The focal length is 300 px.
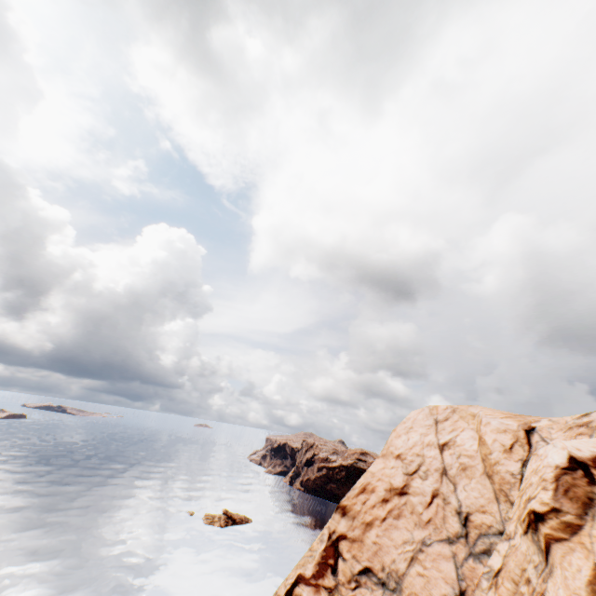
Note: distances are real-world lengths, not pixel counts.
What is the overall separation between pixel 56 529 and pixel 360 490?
1945 inches

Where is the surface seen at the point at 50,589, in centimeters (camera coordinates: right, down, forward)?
(-2852, 3357, 3438)

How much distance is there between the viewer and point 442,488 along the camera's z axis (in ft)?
125

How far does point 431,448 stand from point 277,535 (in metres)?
38.5

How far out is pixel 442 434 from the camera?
143 feet

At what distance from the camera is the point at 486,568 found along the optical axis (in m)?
21.1

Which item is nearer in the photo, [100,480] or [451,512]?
[451,512]

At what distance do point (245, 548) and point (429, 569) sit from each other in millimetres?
33719

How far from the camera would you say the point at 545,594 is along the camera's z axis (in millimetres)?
16141

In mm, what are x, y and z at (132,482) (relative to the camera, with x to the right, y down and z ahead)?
(-43786, 48966, 78938)

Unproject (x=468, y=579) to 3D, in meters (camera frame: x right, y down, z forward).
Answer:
(17.02, 28.06, 29.69)

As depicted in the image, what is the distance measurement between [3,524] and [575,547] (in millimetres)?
72307

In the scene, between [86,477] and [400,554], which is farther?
[86,477]

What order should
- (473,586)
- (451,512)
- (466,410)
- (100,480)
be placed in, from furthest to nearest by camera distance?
1. (100,480)
2. (466,410)
3. (451,512)
4. (473,586)

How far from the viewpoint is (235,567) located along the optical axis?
1784 inches

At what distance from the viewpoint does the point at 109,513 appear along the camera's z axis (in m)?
57.3

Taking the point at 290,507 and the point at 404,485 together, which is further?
the point at 290,507

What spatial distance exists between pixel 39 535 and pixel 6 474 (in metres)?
38.4

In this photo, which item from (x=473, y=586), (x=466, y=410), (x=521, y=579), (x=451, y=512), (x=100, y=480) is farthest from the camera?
(x=100, y=480)

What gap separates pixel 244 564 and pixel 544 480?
4700 centimetres

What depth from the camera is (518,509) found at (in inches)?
835

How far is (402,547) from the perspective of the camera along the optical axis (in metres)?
36.7

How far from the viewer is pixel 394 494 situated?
140 ft
